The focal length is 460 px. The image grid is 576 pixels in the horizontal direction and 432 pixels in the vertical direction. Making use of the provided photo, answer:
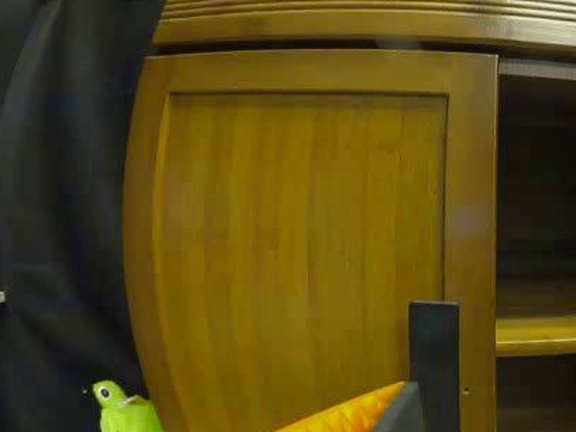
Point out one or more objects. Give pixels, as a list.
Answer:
- small green toy [130,422]

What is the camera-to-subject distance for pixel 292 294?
0.317m

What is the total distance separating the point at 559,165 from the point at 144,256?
1.794ft

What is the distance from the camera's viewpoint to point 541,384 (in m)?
0.624

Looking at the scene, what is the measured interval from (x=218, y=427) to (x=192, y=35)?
1.134ft

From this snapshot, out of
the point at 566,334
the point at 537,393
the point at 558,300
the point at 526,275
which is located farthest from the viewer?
the point at 537,393

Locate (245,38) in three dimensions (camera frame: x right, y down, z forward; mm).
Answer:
(-44, -146, 326)

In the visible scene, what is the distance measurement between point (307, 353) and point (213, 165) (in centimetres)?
16.3

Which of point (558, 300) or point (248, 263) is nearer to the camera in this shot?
point (248, 263)

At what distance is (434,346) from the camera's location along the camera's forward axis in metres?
0.254

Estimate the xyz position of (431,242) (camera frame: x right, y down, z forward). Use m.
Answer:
(0.093, 0.020, 0.284)

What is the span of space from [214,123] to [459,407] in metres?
0.276

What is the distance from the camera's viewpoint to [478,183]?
0.889ft

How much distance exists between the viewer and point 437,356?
254 mm

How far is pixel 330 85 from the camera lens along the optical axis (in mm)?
302

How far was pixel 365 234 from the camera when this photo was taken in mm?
299

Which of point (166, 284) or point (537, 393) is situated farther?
point (537, 393)

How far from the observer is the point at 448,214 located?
278 mm
